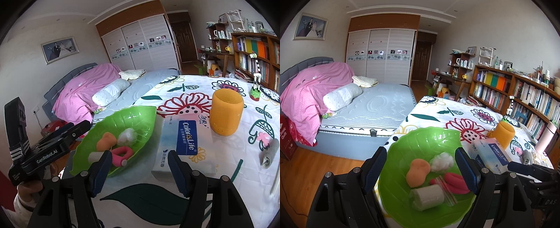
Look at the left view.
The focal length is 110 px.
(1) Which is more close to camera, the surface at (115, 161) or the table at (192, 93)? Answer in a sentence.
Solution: The surface at (115, 161) and the table at (192, 93) differ in depth, and the closer of them is the surface at (115, 161).
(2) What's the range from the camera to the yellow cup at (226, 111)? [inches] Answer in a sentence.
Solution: The distance between the lens and the yellow cup at (226, 111) is 5.6 in.
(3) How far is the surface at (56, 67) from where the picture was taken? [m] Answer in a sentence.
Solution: The camera sees the surface at (56, 67) at a depth of 1.579 m.
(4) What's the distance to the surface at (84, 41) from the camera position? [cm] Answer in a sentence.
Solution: Measured from the camera, the surface at (84, 41) is 217.1 cm away.
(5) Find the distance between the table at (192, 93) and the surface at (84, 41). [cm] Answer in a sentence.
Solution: The direct distance between the table at (192, 93) and the surface at (84, 41) works out to 347.1 cm.
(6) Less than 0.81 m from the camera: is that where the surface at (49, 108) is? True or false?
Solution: False
